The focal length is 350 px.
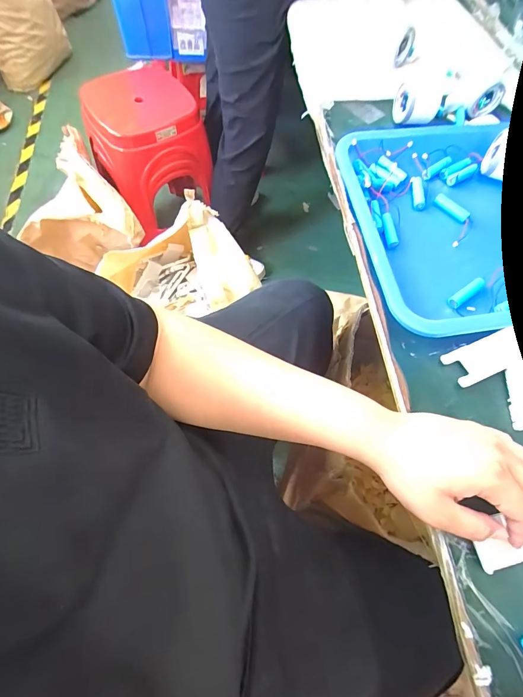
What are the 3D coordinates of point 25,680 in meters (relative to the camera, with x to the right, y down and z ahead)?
(-0.106, 0.149, 0.157)

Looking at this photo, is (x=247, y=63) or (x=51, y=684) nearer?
(x=51, y=684)

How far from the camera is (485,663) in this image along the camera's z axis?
0.274m

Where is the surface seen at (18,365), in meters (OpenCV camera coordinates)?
(-0.138, 0.010, 0.199)

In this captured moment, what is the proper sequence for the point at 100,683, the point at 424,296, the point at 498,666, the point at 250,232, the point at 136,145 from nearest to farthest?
the point at 100,683, the point at 498,666, the point at 424,296, the point at 136,145, the point at 250,232

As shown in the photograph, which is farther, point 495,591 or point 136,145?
point 136,145

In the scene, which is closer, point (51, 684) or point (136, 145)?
point (51, 684)

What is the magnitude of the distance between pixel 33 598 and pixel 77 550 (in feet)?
0.106

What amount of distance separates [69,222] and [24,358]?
0.852 meters

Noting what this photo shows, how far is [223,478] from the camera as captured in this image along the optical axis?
362mm

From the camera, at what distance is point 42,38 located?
1.499 meters

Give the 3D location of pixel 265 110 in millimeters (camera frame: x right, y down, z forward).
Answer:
(9, -554, 816)

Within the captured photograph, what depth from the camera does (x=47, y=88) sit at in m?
1.665

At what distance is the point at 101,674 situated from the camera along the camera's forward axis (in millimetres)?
188

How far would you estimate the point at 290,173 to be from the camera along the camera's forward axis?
1.583 m

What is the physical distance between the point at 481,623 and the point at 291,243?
1252 mm

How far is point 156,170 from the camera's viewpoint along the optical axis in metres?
0.957

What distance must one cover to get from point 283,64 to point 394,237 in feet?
1.736

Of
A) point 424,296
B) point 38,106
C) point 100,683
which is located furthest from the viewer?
point 38,106

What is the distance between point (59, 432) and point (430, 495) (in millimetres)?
274

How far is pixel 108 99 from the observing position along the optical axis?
34.25 inches

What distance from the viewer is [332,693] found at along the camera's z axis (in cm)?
35.7
